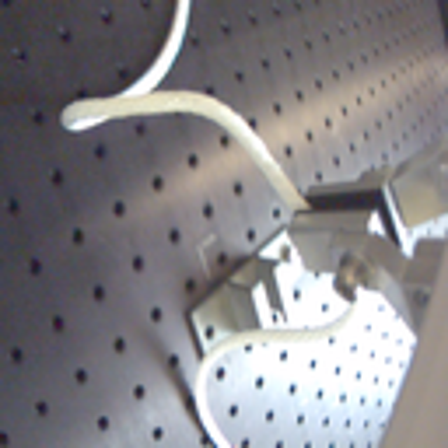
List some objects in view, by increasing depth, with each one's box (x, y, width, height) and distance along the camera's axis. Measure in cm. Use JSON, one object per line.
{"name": "white cable", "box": [70, 0, 122, 133], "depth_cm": 19.4}
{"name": "metal bracket", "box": [189, 231, 115, 123], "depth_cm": 20.4}

